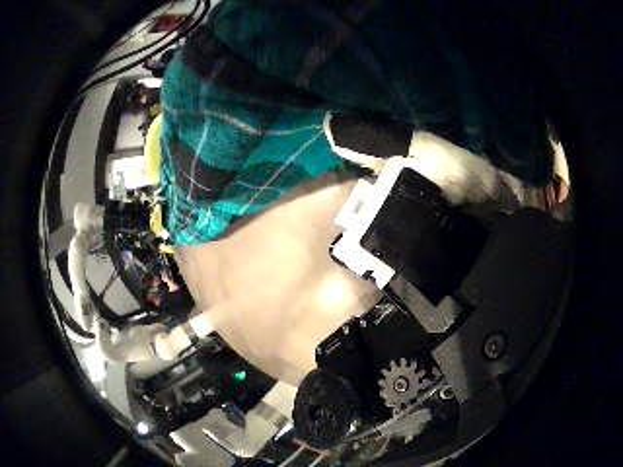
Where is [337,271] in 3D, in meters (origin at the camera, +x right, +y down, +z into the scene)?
(0.022, 0.030, 0.101)

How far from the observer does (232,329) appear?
0.273 m

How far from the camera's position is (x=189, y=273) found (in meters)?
0.373

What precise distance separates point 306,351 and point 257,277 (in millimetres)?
108

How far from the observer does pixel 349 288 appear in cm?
9.9

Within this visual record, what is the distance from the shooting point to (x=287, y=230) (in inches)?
4.65

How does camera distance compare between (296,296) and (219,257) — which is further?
(219,257)

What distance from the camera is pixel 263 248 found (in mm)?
139

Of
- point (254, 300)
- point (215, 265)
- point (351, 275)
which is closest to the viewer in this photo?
point (351, 275)

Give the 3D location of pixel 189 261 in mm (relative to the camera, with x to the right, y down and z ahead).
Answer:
(-326, 89, 336)

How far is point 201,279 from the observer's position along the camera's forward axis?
0.991ft

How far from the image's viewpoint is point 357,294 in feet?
0.317

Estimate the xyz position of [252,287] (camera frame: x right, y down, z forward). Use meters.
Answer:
(-0.068, 0.071, 0.169)

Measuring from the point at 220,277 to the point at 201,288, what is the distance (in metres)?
0.201

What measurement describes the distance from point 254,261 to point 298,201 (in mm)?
89

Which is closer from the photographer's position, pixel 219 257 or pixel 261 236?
pixel 261 236

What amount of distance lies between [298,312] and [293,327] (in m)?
0.032

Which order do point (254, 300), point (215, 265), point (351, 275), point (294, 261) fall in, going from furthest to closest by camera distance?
point (215, 265)
point (254, 300)
point (294, 261)
point (351, 275)

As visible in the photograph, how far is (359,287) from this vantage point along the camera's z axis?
0.311ft

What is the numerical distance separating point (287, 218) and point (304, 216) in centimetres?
1.7

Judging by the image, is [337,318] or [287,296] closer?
[337,318]

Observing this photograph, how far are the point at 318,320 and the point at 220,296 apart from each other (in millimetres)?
227

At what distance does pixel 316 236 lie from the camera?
4.13 inches
